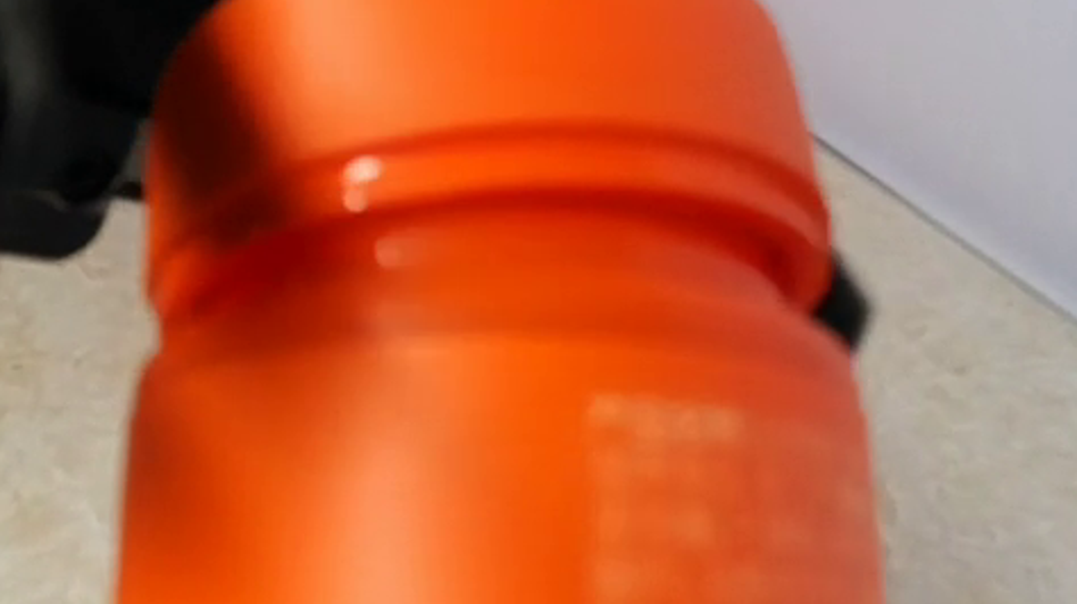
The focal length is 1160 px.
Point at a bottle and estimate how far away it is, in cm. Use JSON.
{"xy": [498, 464], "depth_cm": 5.4}
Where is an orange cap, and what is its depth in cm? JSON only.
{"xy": [457, 57], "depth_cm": 6.5}
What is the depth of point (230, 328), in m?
0.064
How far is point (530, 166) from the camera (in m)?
0.062
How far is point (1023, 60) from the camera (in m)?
0.651
